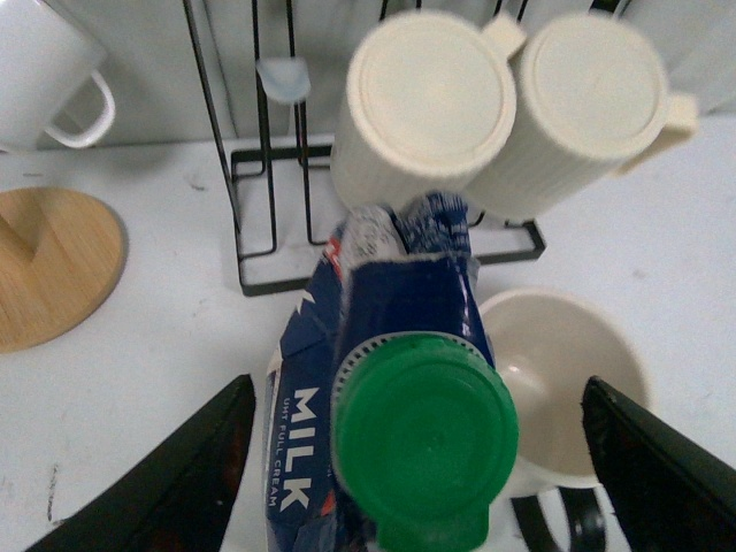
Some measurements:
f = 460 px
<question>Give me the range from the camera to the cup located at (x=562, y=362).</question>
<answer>The cup located at (x=562, y=362) sits about 26.1 cm away.</answer>
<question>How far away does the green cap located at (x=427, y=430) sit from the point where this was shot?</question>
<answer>It's roughly 6.8 cm from the lens.</answer>
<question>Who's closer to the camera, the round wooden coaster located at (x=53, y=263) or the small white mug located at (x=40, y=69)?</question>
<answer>The small white mug, by the look of it.</answer>
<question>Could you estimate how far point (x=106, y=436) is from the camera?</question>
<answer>I'd say 25.3 cm.</answer>
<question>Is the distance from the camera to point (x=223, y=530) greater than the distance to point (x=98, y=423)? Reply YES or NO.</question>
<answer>NO</answer>
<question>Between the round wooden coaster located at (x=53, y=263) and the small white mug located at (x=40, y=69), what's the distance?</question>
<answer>~13.1 cm</answer>
